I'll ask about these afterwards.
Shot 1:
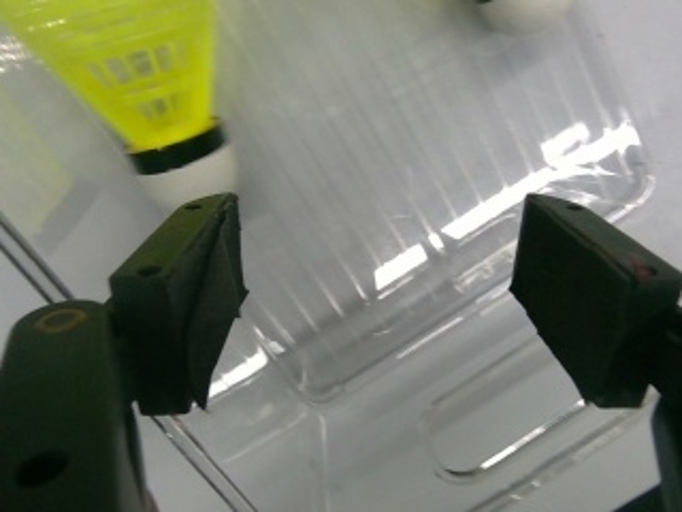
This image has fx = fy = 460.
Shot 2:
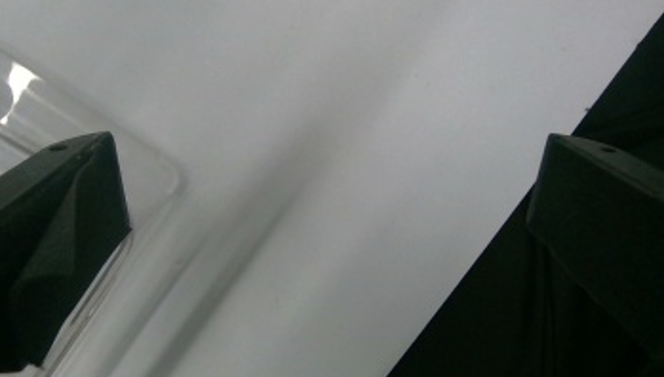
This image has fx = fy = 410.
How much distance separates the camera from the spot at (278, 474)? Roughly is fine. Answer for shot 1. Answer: 180 mm.
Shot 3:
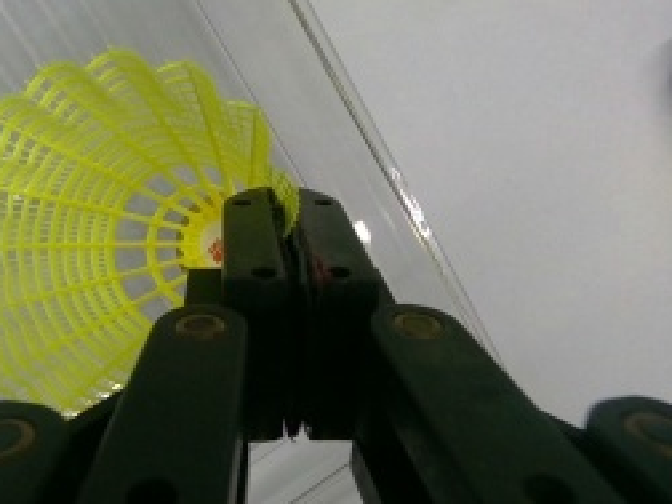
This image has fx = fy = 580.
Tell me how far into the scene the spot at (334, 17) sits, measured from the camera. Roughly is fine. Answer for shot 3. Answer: 192 mm.
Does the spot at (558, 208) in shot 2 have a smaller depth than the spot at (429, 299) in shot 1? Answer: Yes.
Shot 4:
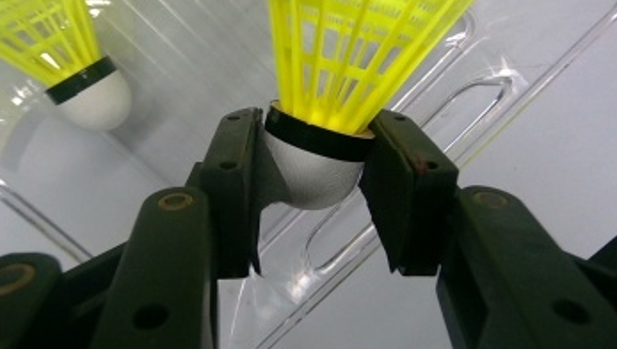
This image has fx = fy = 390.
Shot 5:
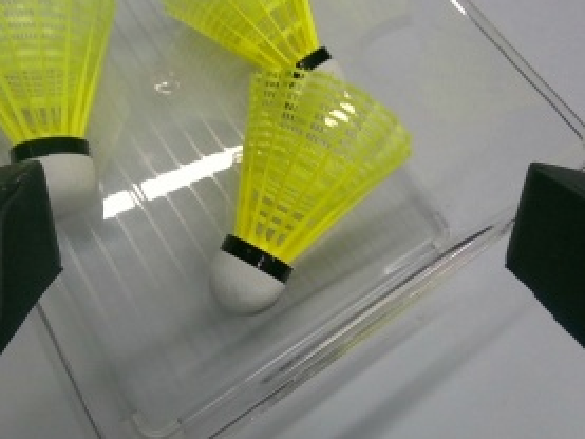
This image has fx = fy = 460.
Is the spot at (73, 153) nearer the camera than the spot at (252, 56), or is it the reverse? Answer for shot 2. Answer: The spot at (73, 153).
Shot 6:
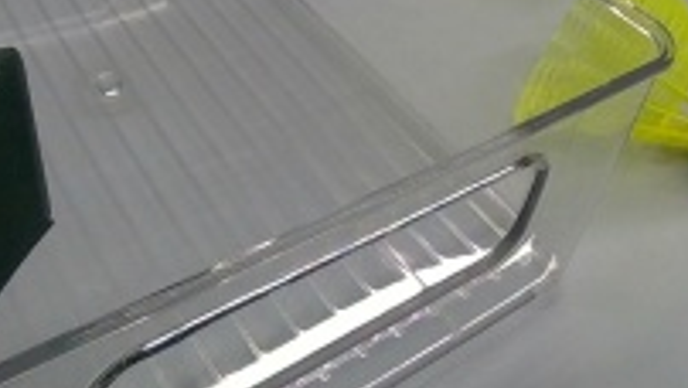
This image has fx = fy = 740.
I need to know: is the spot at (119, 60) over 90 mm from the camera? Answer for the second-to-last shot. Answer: Yes.
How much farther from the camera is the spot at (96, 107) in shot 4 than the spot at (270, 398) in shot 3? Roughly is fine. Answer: 53 mm.
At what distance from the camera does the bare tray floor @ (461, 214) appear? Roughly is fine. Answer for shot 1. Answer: 163 mm.
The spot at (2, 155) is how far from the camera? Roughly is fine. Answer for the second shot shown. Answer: 151 mm.
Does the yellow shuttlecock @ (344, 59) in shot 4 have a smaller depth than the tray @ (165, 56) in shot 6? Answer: Yes.
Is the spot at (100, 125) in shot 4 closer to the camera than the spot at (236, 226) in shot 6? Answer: Yes.
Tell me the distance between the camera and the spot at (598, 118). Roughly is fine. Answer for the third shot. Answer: 236 mm.
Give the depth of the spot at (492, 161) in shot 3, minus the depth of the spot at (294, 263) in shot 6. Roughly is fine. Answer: 114 mm.
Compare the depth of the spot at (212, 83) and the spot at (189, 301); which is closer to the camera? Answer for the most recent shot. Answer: The spot at (189, 301).
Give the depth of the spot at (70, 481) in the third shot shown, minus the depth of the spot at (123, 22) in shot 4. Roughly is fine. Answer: -100 mm.
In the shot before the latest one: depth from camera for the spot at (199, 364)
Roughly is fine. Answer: 162 mm.
